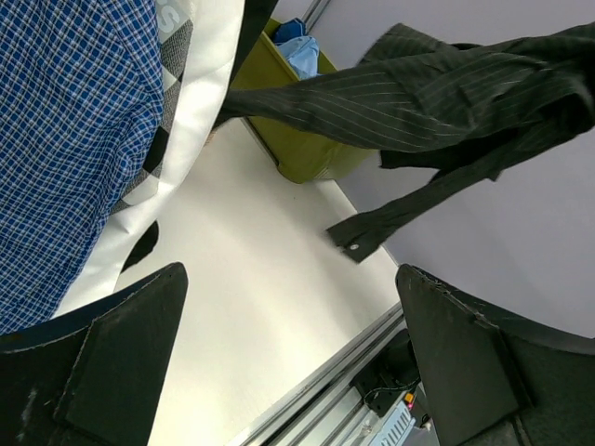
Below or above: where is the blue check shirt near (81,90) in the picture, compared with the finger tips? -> Above.
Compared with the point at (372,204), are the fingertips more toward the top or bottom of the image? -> Bottom.
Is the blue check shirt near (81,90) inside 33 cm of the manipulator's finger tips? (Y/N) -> Y.
